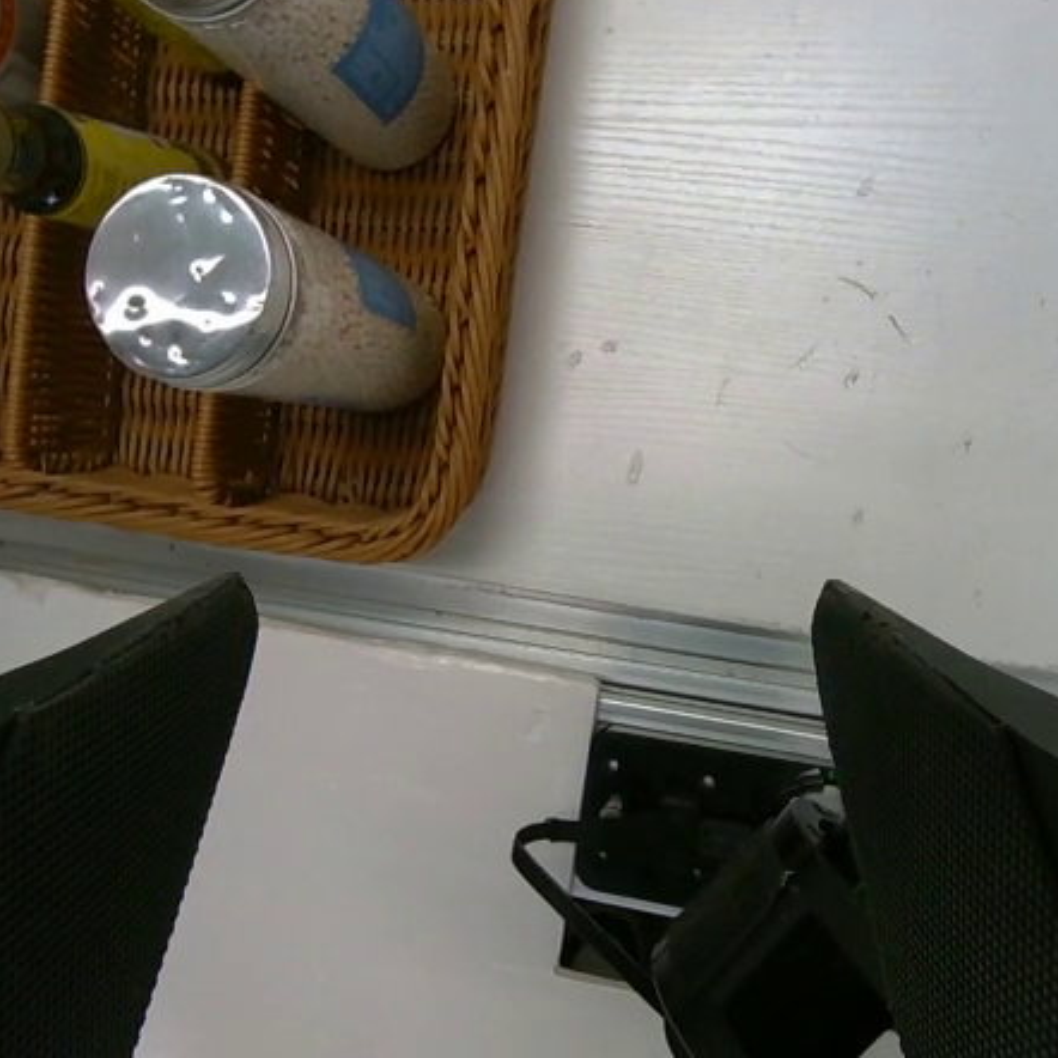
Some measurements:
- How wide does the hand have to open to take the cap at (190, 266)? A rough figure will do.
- 2in
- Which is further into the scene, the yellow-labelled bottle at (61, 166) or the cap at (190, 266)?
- the yellow-labelled bottle
